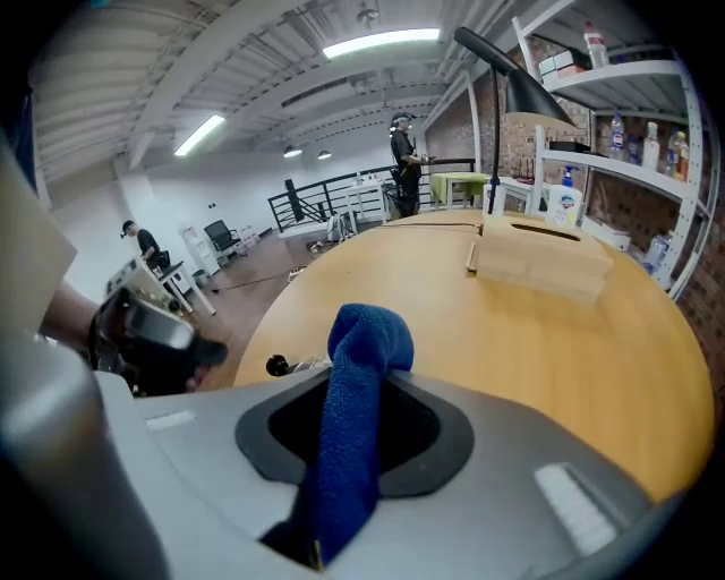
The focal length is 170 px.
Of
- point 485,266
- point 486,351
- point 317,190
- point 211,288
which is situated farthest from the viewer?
point 317,190

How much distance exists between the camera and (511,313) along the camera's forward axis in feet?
0.631

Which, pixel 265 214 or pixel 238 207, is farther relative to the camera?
pixel 265 214

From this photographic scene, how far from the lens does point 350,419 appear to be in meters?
0.065

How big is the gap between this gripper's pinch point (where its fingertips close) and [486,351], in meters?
0.166

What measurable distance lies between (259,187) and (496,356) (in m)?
5.570

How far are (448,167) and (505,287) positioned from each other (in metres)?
3.685

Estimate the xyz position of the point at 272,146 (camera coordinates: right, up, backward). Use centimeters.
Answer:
(-272.6, 429.6, -411.2)

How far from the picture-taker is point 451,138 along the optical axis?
9.611 feet

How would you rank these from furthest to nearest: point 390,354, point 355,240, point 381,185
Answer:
point 381,185 → point 355,240 → point 390,354

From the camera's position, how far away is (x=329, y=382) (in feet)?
0.268

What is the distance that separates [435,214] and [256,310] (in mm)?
1874

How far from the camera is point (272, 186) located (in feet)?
14.244

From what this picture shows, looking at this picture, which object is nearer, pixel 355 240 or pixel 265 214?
pixel 355 240

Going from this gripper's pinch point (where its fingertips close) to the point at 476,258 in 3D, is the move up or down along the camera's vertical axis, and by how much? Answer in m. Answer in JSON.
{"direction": "up", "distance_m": 0.102}

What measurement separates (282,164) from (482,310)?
6.380m

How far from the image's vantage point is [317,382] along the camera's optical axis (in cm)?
7.8

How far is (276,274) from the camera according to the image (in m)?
2.266

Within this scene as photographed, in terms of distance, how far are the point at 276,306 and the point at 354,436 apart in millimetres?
314

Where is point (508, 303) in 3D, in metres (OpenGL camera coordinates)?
(0.217, -0.026, -0.206)

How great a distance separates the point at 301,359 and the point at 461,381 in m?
0.196

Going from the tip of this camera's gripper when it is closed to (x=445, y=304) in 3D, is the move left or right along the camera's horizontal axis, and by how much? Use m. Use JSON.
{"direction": "right", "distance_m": 0.134}

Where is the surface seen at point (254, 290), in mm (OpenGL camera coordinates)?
(-1407, -72, -2066)

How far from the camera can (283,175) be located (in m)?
4.615

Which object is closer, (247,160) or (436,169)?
(436,169)

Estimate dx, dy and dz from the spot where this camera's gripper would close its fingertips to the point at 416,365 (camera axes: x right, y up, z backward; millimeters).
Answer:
(70, -37, -71)

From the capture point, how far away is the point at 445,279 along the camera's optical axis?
0.282 meters
